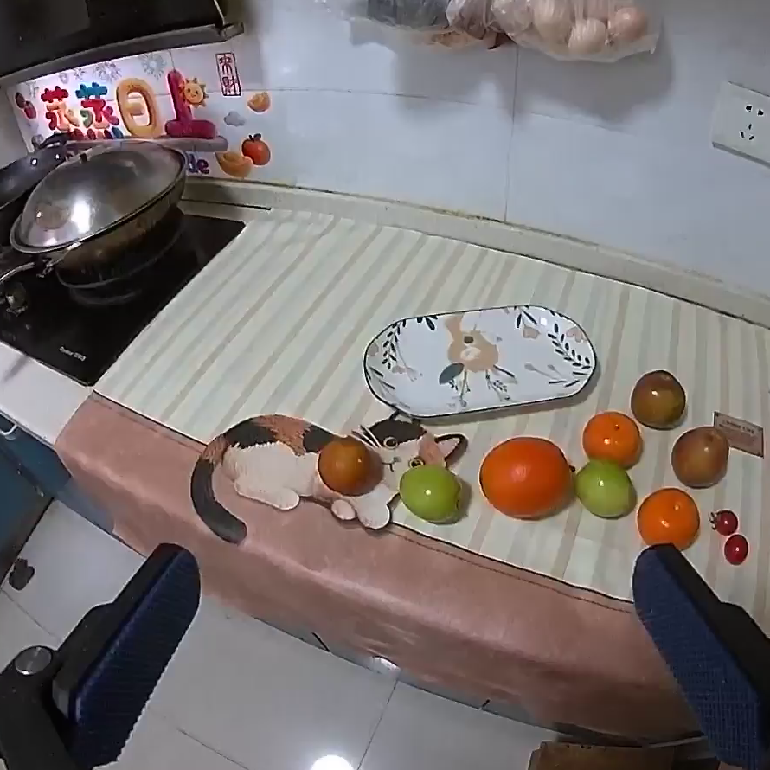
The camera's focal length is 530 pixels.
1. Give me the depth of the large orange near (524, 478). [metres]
0.480
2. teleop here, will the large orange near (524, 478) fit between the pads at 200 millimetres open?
Yes
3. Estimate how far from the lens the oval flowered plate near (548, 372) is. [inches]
24.7
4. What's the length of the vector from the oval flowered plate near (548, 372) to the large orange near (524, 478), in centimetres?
19.0
